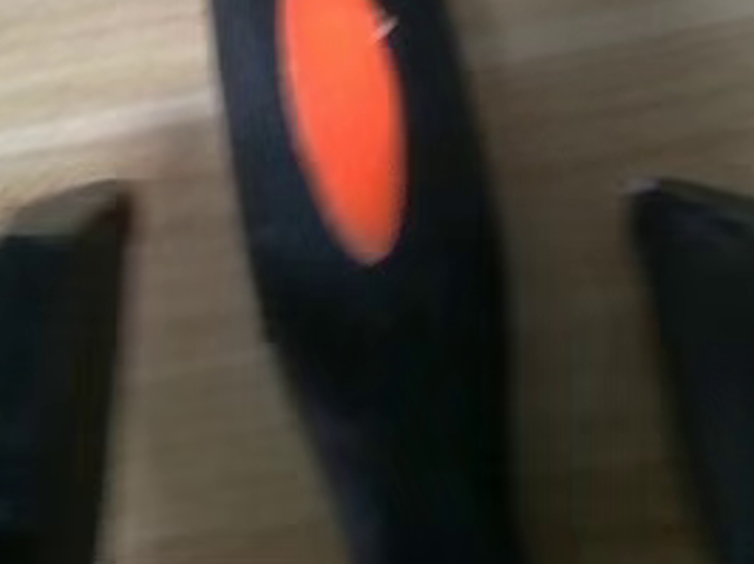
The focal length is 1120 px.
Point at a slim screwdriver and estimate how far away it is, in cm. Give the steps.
Pixel: (352, 174)
Edge pixels: (266, 326), (502, 277)
Apparent span = √((502 − 266)² + (326 − 277)²) = 241 px
Physical span ≈ 2.2 cm
Depth = focal length × physical span ÷ apparent span = 1120 × 2.2 ÷ 241 = 10.2 cm
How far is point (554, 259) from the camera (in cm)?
11.4
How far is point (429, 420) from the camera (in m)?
0.094
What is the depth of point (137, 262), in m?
0.118
